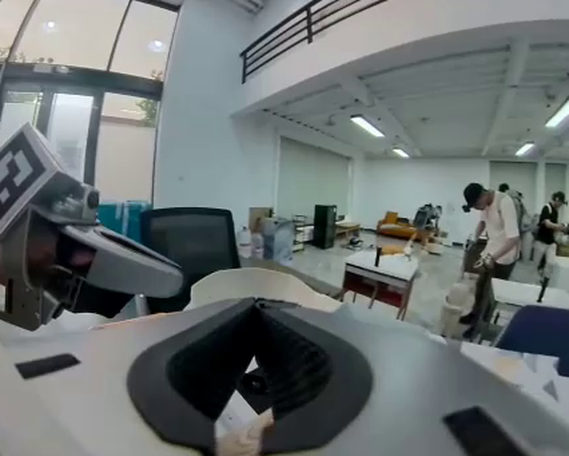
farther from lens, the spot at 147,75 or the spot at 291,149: The spot at 291,149.
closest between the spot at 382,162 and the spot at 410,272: The spot at 410,272.
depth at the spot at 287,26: 2.25 meters.
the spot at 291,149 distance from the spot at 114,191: 3.69 meters.
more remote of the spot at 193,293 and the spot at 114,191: The spot at 114,191.
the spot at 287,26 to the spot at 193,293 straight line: 3.77 meters.
